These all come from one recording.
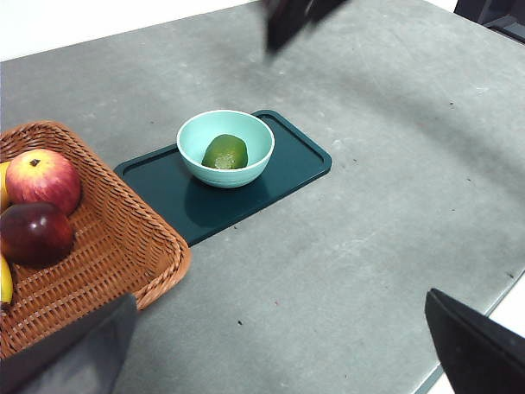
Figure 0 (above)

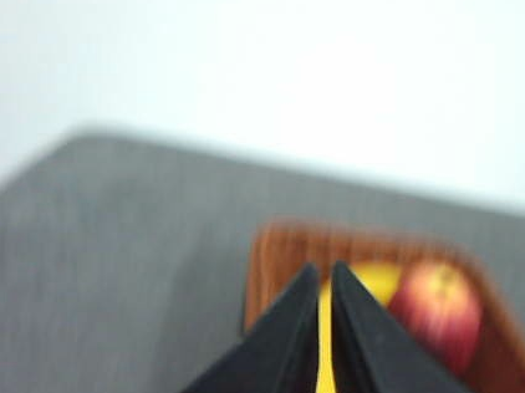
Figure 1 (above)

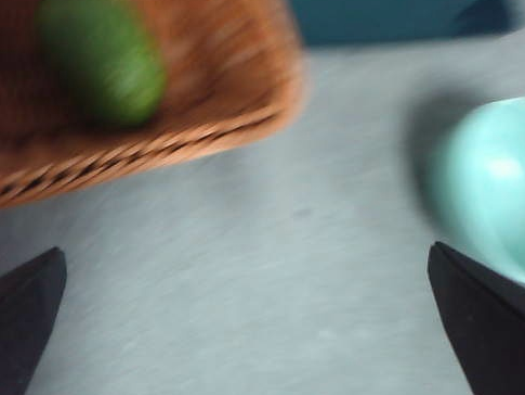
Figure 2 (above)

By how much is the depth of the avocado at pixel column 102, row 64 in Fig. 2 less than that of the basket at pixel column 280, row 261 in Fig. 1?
9.6 inches.
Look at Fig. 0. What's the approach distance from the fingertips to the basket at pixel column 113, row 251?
11.0 inches.
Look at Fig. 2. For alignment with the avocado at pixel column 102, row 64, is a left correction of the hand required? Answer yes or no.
Yes.
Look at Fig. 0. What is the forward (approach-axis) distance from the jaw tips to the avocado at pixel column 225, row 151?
15.4 inches.
